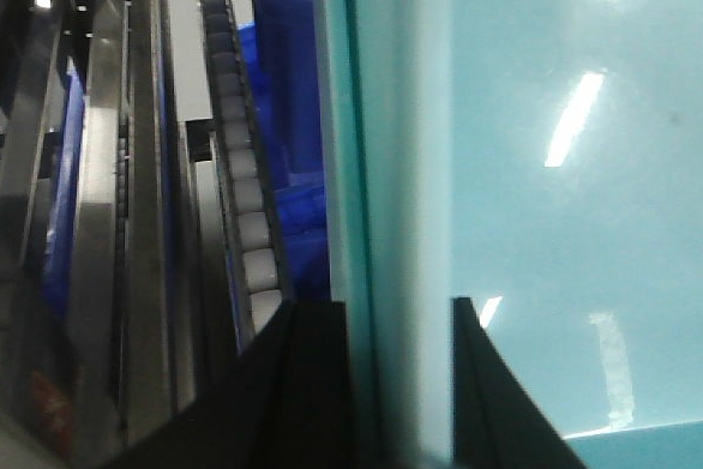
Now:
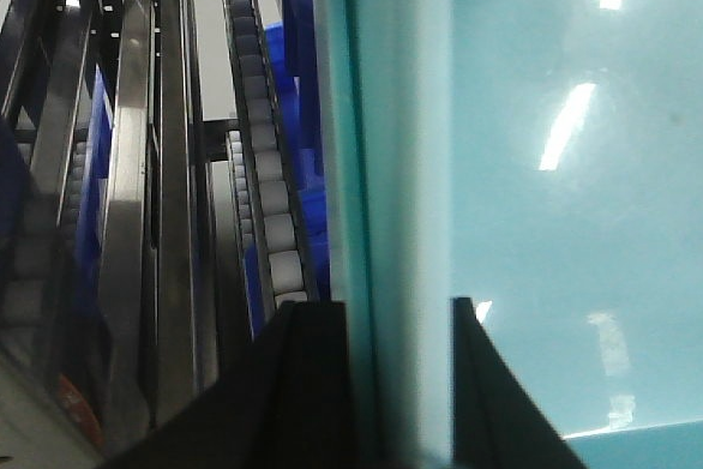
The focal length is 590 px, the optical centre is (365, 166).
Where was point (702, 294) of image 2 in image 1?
[699, 291]
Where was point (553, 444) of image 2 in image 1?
on the gripper
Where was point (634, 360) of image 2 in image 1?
[631, 358]
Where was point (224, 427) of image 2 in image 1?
on the gripper
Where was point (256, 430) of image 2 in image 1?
on the gripper
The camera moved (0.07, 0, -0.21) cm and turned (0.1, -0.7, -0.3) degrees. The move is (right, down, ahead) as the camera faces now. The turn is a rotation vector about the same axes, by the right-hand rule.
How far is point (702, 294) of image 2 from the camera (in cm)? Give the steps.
Same point in image 1: (699, 291)
Lens distortion: small
With the camera's turn undone = (699, 291) rotated by (-0.1, 0.7, 0.3) degrees = (708, 295)
Parallax in x = 708 - 702 = 6 px, too small to triangulate
Depth ~ 19.3 cm
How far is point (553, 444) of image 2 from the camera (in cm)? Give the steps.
Same point in image 1: it moves with the camera, so can't triangulate
Depth ~ 7.0 cm
